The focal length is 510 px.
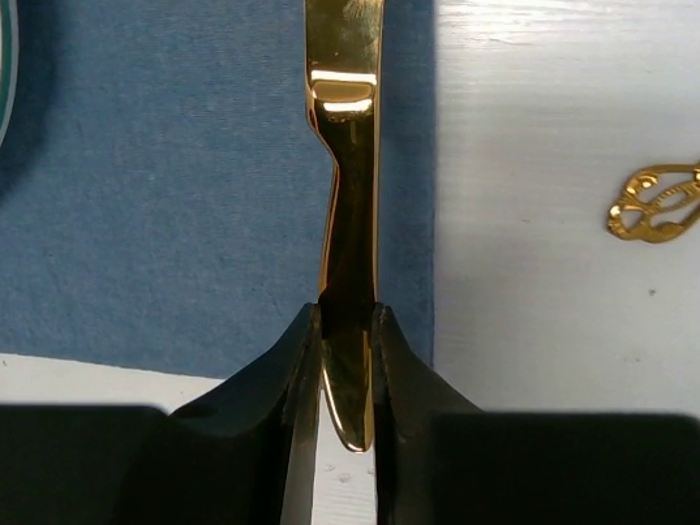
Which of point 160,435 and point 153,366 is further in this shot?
point 153,366

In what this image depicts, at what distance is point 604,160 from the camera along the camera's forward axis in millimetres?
159

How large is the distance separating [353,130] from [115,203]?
0.126 m

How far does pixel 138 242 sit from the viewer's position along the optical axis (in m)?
0.209

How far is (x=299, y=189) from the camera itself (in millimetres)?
183

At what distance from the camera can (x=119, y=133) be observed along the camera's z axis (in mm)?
191

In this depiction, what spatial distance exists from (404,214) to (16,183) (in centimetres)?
15.9

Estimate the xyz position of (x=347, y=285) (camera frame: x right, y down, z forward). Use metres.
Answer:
(-0.001, 0.006, 0.136)

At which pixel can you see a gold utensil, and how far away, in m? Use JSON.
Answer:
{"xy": [347, 110], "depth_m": 0.118}

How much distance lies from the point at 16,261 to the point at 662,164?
257 millimetres

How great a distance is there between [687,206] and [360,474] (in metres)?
0.173

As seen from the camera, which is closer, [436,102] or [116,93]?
[436,102]

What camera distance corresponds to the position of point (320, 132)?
12.1 cm

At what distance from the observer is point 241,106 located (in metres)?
0.177

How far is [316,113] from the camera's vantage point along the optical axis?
0.391 ft

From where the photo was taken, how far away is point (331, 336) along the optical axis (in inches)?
5.52

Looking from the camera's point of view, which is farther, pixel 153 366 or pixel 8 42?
pixel 153 366

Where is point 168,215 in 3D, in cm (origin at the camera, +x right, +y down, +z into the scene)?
(-7.0, -1.8, 20.0)
